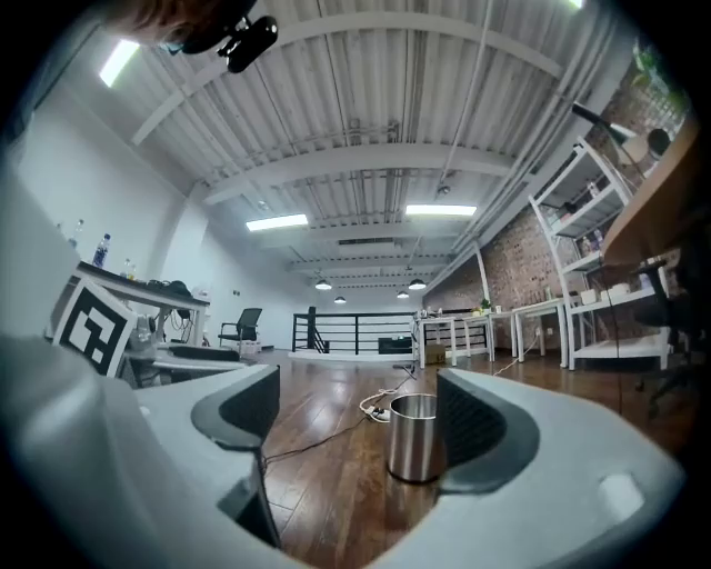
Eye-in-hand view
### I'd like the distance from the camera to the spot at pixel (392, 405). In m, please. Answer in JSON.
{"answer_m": 0.596}

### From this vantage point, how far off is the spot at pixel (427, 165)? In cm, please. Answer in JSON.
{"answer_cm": 187.8}

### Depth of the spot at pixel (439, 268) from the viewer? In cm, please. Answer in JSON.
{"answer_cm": 601.8}

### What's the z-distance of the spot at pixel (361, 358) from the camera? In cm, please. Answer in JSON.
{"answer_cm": 324.8}

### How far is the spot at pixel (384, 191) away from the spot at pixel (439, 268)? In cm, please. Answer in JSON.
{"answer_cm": 427.2}

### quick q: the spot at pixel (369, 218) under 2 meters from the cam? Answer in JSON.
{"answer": false}

